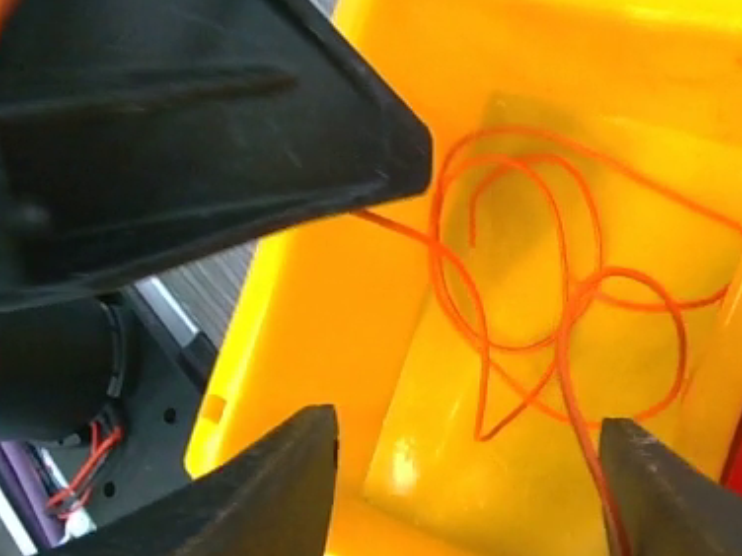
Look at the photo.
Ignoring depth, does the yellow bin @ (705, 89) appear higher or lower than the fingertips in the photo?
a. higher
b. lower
a. higher
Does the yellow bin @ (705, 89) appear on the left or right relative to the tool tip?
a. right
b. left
a. right
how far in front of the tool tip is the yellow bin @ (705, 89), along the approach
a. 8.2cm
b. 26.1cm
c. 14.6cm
a. 8.2cm
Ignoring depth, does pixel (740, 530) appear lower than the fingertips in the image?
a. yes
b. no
a. yes
